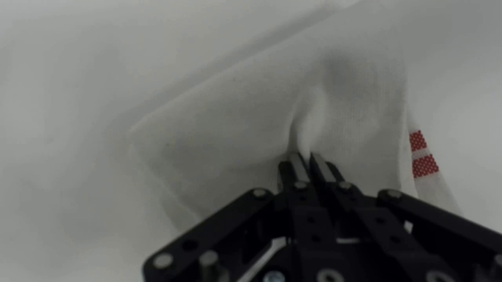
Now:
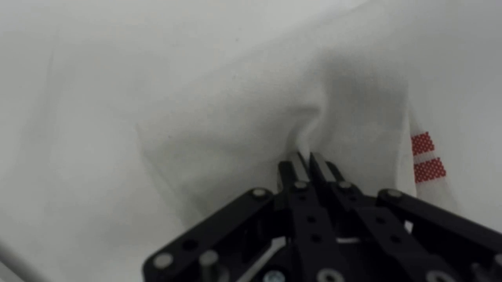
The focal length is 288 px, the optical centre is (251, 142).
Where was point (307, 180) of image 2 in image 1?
on the gripper
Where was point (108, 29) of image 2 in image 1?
out of view
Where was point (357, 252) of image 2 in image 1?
on the gripper
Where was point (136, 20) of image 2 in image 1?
out of view
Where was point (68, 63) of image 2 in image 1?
out of view
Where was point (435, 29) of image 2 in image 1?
[171, 69]
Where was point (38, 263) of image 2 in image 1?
out of view
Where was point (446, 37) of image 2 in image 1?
[181, 77]
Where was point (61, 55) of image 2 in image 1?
out of view
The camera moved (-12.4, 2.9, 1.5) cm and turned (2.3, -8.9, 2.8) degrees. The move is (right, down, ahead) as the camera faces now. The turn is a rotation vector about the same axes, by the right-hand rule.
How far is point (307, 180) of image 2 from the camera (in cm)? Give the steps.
Same point in image 1: it moves with the camera, so can't triangulate
Depth by eye ≈ 13.6 cm
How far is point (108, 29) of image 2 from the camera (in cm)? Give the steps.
Same point in image 1: out of view, so can't triangulate
Depth by eye ≈ 19.2 cm
